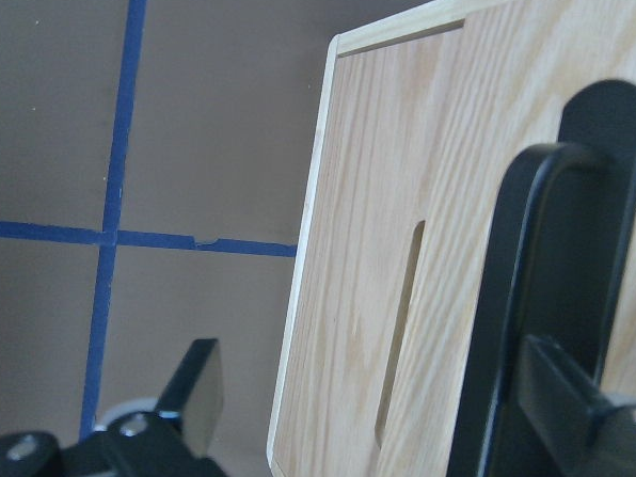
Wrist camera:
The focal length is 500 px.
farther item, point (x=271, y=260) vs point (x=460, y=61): Point (x=271, y=260).
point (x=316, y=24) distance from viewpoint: 34.1 cm.
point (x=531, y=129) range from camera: 17.3 cm.
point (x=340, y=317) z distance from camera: 30.1 cm.
